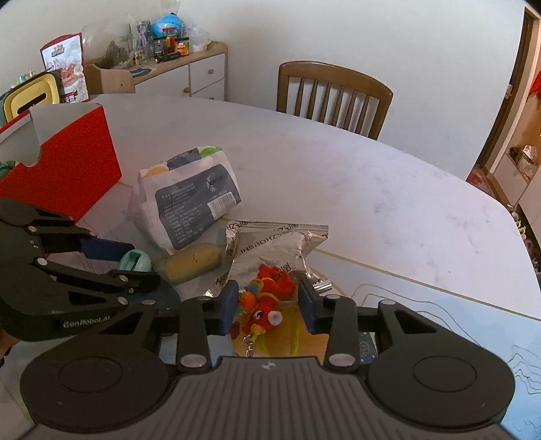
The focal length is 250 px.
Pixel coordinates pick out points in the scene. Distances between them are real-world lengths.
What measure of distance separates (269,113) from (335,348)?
48.3 cm

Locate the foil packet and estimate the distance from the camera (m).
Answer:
[271, 244], 0.206 m

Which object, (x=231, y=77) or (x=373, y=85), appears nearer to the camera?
(x=373, y=85)

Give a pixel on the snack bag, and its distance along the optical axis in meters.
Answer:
(189, 203), 0.231 meters

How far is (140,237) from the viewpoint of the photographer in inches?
9.53

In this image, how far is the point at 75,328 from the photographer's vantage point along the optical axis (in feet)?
0.310

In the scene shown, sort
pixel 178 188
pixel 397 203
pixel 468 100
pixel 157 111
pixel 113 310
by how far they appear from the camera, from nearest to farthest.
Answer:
pixel 113 310
pixel 178 188
pixel 397 203
pixel 157 111
pixel 468 100

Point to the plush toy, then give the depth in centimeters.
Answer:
[265, 301], 13.1 centimeters

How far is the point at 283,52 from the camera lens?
0.913 m

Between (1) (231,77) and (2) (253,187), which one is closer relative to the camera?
(2) (253,187)

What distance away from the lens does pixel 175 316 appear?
0.081 meters

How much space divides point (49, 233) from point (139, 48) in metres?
1.020

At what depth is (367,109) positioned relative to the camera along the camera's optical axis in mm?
881

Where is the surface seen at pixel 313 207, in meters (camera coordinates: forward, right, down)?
(0.296, 0.055, -0.025)

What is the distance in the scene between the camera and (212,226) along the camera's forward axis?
0.834ft

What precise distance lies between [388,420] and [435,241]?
0.306 meters

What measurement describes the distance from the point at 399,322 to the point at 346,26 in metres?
1.111

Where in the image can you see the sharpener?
(135, 261)

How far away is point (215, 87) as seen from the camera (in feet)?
3.275

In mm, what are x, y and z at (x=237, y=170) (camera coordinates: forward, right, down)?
(334, -40, -78)

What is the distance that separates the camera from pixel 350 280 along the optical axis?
23.3 centimetres

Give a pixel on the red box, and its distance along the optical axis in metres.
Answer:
(74,169), 0.222 metres
